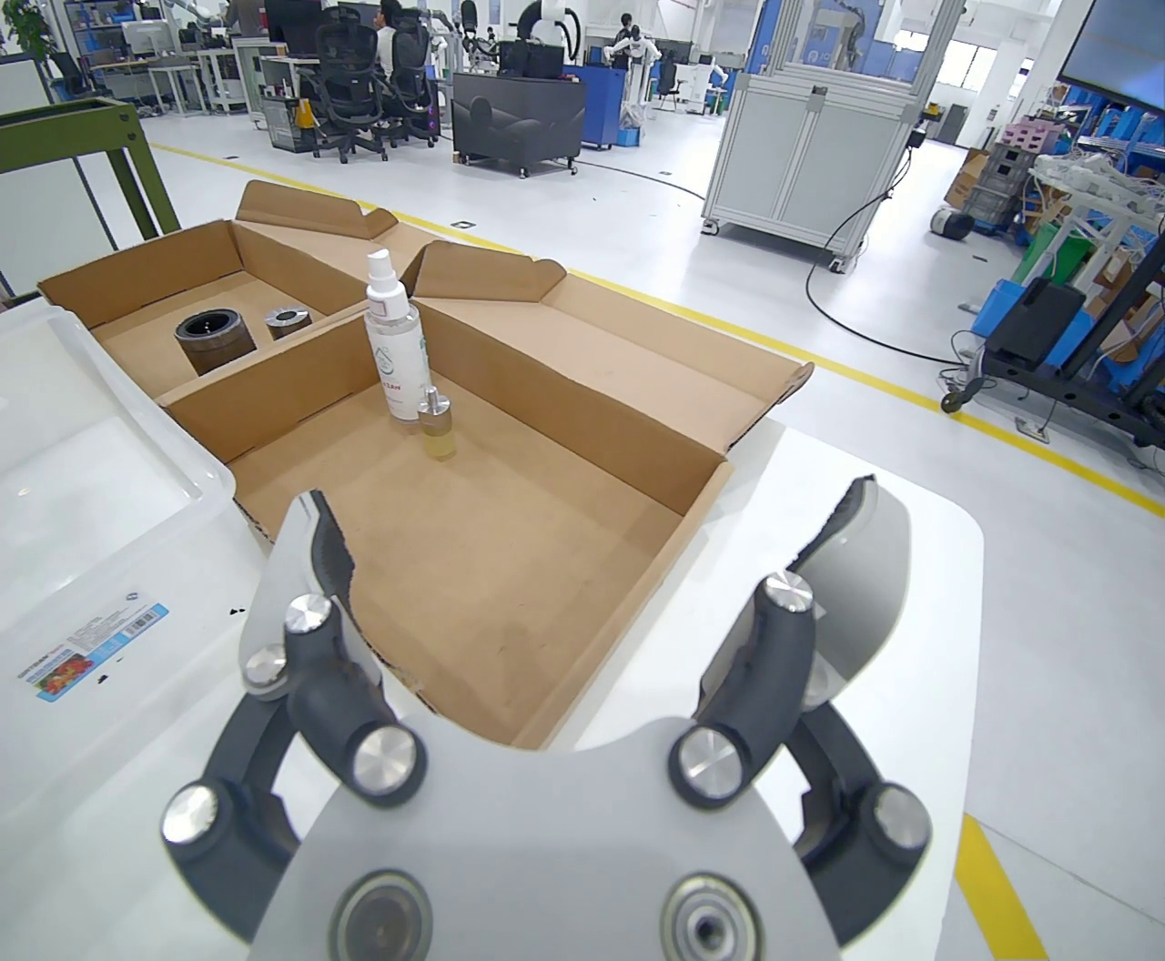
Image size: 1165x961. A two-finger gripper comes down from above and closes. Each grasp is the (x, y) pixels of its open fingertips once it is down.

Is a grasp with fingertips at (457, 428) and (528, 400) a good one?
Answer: No

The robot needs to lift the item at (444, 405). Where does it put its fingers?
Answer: [[395, 438], [476, 412]]

